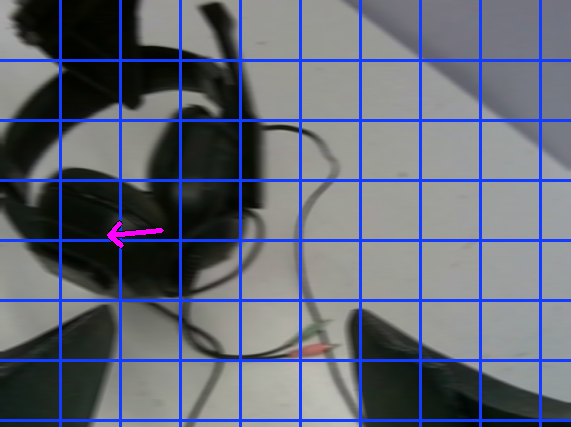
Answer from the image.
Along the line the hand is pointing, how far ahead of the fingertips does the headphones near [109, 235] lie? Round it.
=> approx. 7 cm
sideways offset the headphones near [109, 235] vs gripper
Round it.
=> left 6 cm
